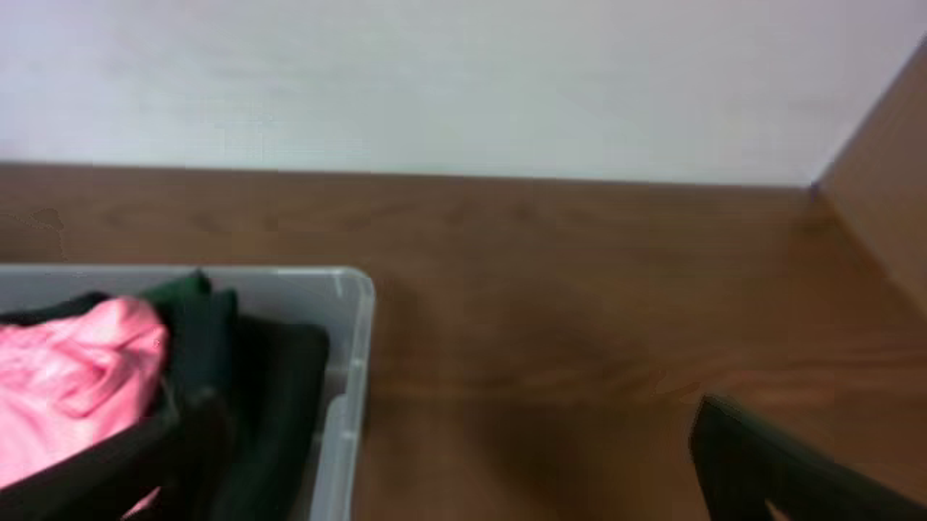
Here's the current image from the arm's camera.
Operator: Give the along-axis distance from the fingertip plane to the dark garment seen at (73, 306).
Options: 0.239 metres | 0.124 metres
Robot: 0.239 metres
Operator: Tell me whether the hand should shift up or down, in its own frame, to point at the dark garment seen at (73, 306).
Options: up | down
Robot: down
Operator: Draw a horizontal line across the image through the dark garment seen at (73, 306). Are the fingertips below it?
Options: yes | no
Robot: yes
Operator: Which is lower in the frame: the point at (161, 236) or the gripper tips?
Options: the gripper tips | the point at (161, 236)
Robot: the gripper tips
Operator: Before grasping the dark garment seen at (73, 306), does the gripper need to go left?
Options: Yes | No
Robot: Yes
